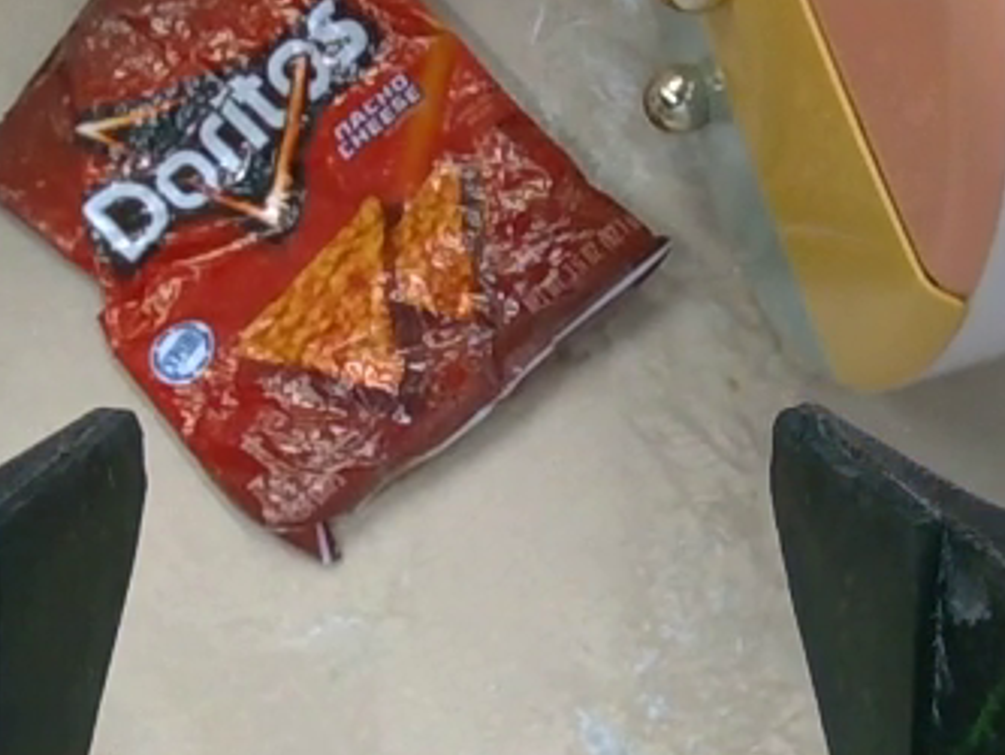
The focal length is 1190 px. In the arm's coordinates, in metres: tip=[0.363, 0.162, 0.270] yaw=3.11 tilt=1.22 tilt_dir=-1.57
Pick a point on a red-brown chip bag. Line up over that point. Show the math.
Red-brown chip bag: at (333, 240)
Spot straight below the gripper: (542, 597)
Offset right in the image ≈ -0.070 m
Offset up in the image ≈ 0.122 m
Image right, in the arm's axes = (cos(yaw), sin(yaw)) = (cos(3.11), sin(3.11)) = (-1.000, 0.032)
Image up, in the arm's axes = (-sin(yaw), cos(yaw)) = (-0.032, -1.000)
Move = offset right * image right + offset up * image up = -0.070 * (-1.000, 0.032) + 0.122 * (-0.032, -1.000) = (0.066, -0.124) m
New position = tip + move = (0.363, 0.162) + (0.066, -0.124) = (0.429, 0.038) m
Distance to move = sqrt(0.066^2 + (-0.124)^2) = 0.140 m
Lined up already (within 0.02 m)? 0.140 >= 0.02, so no
